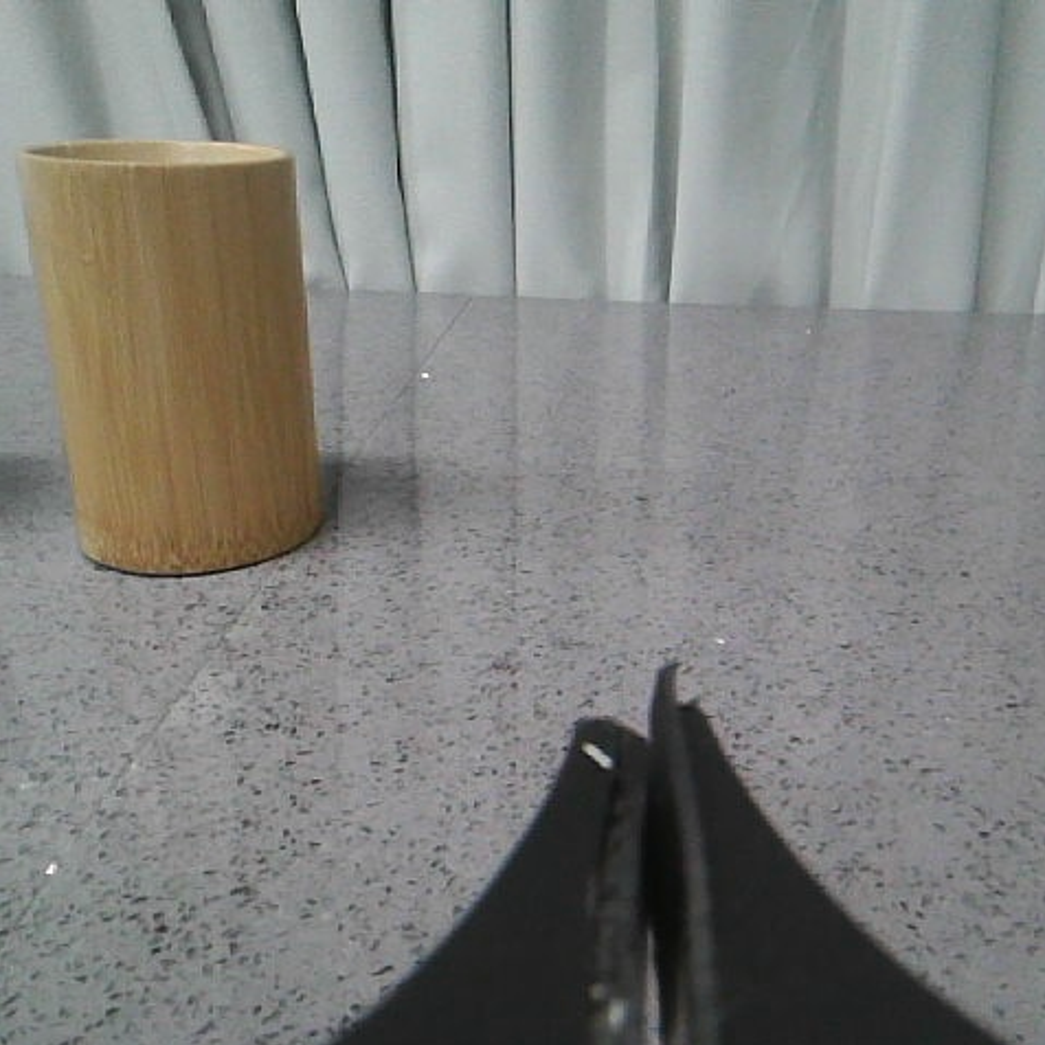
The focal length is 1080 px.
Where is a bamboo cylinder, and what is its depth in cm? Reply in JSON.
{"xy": [163, 242], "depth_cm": 31.7}
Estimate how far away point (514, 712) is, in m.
0.291
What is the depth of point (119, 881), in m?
0.229
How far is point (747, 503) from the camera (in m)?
0.432
